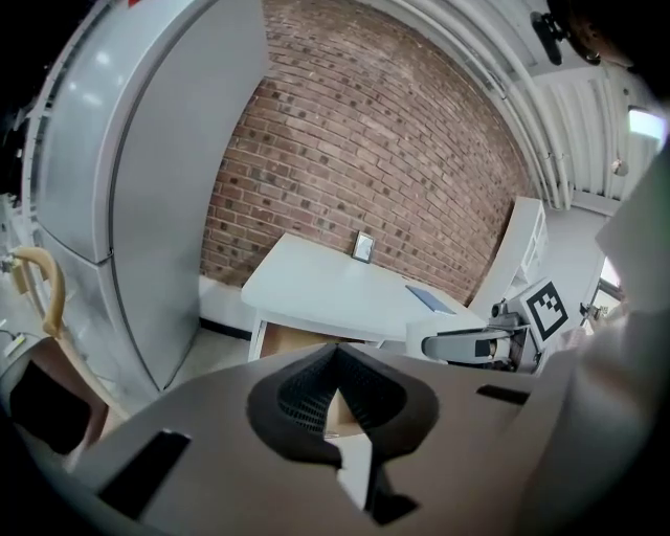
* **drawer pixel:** 289,340
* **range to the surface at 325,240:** 32.3 inches
